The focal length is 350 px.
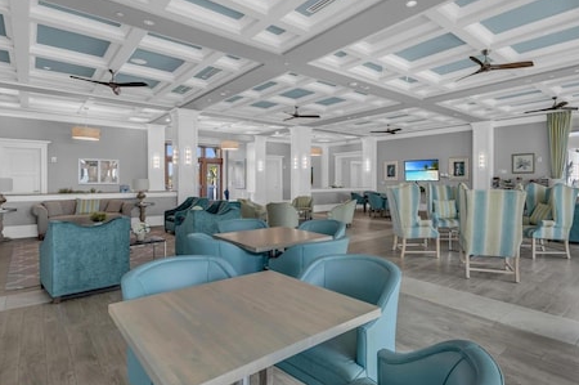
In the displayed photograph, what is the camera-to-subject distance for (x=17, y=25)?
14.9 ft

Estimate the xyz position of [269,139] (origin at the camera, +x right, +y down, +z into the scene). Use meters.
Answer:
(-0.77, -2.25, 14.85)

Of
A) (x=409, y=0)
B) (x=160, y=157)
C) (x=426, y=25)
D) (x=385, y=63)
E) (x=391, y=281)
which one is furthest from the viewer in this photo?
(x=160, y=157)

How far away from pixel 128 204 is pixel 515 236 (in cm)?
786

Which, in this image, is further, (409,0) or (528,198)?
(528,198)

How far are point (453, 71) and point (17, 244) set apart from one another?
9005mm

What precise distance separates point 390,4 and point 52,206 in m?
7.97

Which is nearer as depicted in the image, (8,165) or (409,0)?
(409,0)

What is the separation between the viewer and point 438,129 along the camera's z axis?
1214 centimetres

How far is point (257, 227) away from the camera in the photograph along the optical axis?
413cm

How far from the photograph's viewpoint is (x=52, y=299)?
389cm

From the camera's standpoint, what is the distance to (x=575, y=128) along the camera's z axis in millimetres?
9463

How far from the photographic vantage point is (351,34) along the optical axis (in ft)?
14.6

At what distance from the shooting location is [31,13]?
4.35 meters

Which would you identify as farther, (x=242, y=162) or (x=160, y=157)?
(x=242, y=162)

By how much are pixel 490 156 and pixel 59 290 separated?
1123cm

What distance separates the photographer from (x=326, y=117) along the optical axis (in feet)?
34.1

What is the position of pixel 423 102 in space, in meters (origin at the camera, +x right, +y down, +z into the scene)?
(3.25, -2.17, 8.13)

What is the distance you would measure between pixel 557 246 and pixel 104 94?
953cm

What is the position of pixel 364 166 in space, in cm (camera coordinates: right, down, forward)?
(323, -111, 1463)

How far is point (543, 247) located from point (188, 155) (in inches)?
308

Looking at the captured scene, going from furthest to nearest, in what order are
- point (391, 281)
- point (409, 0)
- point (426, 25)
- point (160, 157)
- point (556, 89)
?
1. point (160, 157)
2. point (556, 89)
3. point (426, 25)
4. point (409, 0)
5. point (391, 281)

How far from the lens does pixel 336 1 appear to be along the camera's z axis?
3969 millimetres
